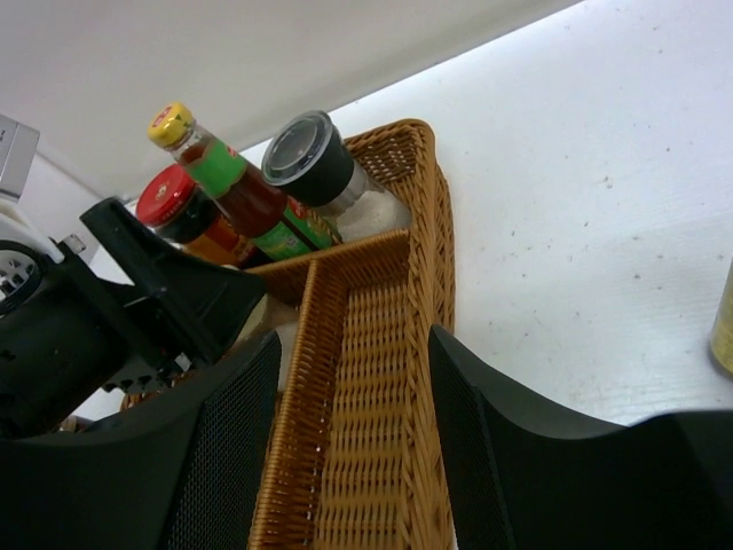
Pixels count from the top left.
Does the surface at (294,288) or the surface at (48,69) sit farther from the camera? surface at (48,69)
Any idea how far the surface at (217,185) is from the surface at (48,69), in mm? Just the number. 489
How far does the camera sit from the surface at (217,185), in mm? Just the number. 331
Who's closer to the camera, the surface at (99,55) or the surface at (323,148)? surface at (323,148)
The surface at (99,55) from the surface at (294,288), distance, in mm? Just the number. 457
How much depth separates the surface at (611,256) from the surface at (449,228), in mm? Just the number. 72
